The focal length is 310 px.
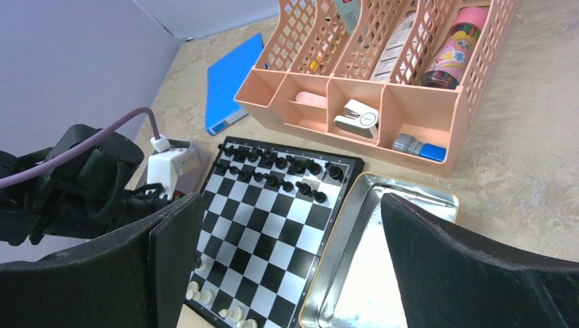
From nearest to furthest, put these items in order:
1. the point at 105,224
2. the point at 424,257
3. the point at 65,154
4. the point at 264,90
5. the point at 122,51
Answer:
the point at 424,257, the point at 65,154, the point at 105,224, the point at 264,90, the point at 122,51

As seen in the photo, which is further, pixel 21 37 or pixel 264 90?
pixel 21 37

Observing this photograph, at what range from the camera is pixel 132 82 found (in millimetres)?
830

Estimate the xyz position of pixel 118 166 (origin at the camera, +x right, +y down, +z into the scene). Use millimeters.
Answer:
(-172, 3, 309)

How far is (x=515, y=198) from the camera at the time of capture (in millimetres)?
312

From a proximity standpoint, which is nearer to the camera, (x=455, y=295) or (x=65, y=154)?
(x=455, y=295)

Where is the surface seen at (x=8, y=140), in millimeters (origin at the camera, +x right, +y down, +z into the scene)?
(-570, -49, 625)

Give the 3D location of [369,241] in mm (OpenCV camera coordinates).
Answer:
(98, 94, 370)

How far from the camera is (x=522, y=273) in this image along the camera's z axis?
0.056 m

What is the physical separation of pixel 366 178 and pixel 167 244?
1.028 feet

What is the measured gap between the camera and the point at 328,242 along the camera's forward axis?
14.59 inches

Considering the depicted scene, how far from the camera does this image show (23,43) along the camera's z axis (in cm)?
64.2

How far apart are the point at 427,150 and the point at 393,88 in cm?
8.2

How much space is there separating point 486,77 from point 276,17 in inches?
19.25

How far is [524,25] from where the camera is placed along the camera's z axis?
1.267 ft

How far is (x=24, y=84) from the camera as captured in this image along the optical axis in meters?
0.643

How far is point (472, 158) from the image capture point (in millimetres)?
351

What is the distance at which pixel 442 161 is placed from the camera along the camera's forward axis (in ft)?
1.115

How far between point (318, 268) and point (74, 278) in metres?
0.325

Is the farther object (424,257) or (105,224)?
(105,224)

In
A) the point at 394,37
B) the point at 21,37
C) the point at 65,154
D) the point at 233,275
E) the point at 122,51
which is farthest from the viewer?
the point at 122,51

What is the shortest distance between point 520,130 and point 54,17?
2.954 ft

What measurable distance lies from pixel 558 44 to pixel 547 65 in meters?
0.030
